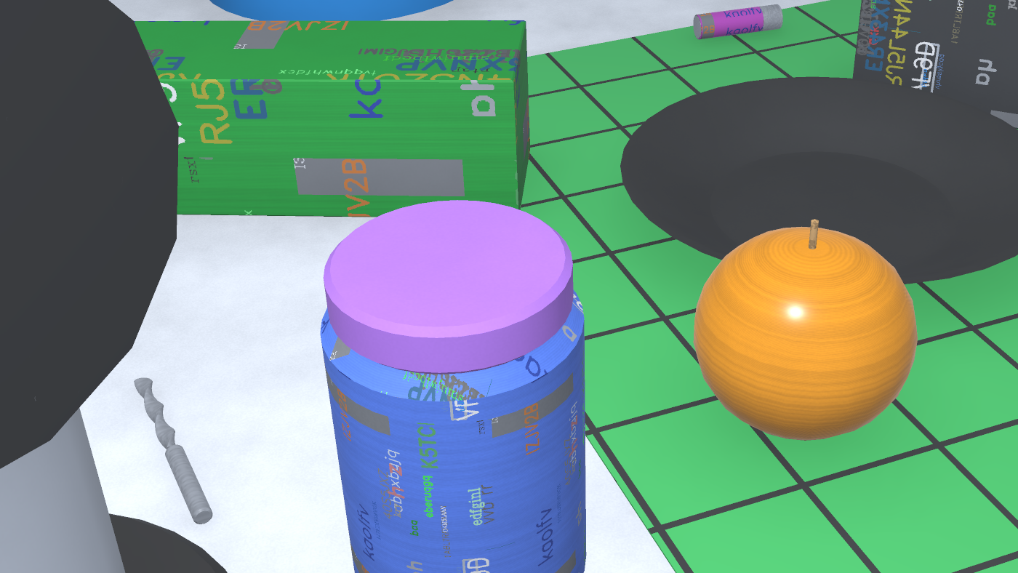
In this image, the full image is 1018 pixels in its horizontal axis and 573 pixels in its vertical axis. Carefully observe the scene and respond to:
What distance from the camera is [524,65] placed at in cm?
62.0

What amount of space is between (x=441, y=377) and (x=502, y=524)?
2.05 inches

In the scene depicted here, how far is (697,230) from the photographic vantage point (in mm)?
571

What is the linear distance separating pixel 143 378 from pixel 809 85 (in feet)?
1.157

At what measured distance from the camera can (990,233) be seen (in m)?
0.558

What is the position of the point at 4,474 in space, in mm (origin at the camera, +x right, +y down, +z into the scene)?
(-106, 40, 280)

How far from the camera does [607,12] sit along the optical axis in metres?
0.808

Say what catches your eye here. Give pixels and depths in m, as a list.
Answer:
- box (344, 113): 0.583 m
- plate (832, 171): 0.623 m

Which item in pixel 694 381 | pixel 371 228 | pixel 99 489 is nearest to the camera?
pixel 99 489

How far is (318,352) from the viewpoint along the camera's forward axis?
1.728 feet

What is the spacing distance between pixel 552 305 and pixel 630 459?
13.6 centimetres

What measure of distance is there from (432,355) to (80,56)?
0.128 m

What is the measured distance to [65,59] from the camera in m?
0.236

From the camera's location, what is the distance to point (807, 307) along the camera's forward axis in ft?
1.406

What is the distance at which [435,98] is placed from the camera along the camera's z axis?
574 mm

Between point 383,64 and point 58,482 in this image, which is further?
point 383,64

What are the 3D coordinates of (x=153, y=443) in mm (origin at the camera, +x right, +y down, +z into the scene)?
(-130, 57, 484)

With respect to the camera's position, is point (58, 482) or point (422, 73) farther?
point (422, 73)
